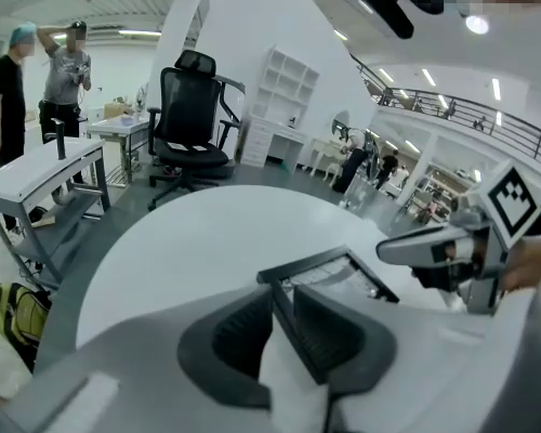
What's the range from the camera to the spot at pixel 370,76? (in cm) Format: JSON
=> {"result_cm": 375.1}
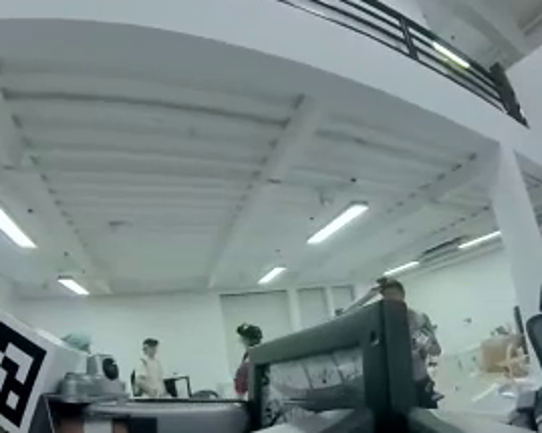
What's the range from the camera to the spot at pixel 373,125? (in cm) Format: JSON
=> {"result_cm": 223.3}
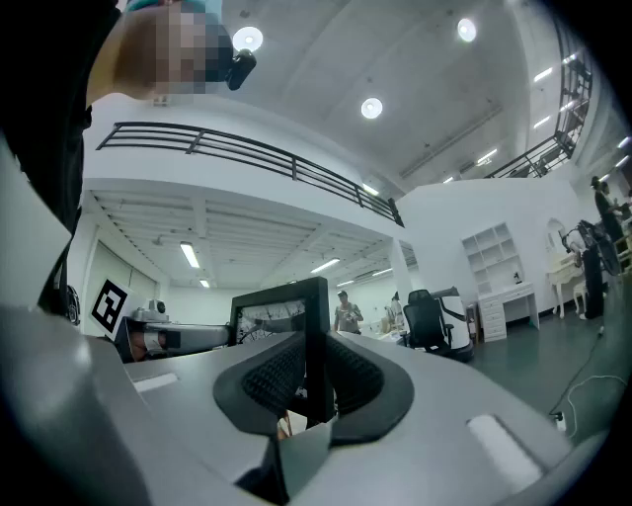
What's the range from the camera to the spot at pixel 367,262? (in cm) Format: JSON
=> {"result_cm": 542.0}
